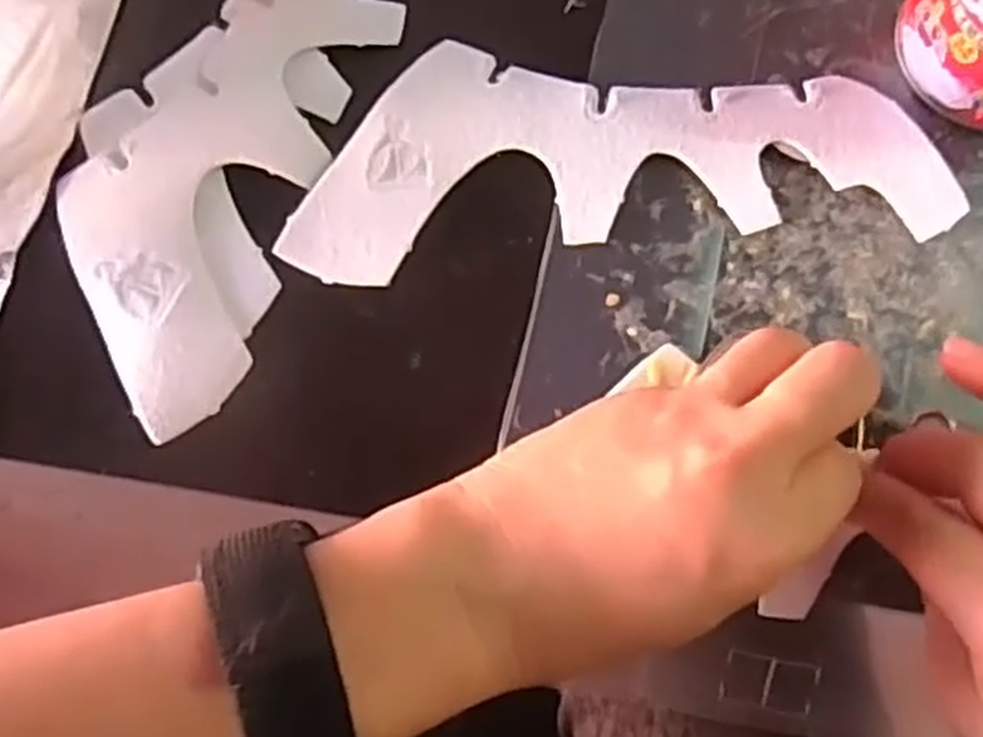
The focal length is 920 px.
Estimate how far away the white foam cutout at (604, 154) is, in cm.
30.2
